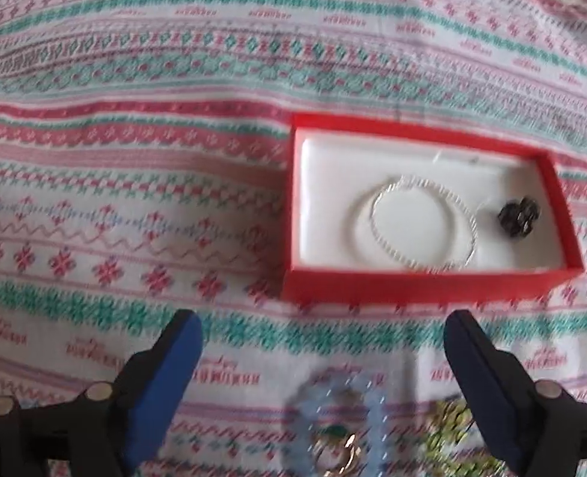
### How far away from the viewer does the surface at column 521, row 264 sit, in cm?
Seen from the camera, the surface at column 521, row 264 lies at a depth of 19.5 cm.

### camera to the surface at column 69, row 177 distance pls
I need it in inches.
The distance between the lens and the surface at column 69, row 177 is 8.1 in.

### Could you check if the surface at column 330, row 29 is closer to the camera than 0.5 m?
Yes.

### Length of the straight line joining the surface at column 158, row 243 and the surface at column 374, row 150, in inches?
A straight line from the surface at column 158, row 243 to the surface at column 374, row 150 would be 5.3 in long.

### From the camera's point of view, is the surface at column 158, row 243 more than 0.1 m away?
Yes.

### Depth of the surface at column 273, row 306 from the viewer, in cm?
Seen from the camera, the surface at column 273, row 306 lies at a depth of 20.4 cm.

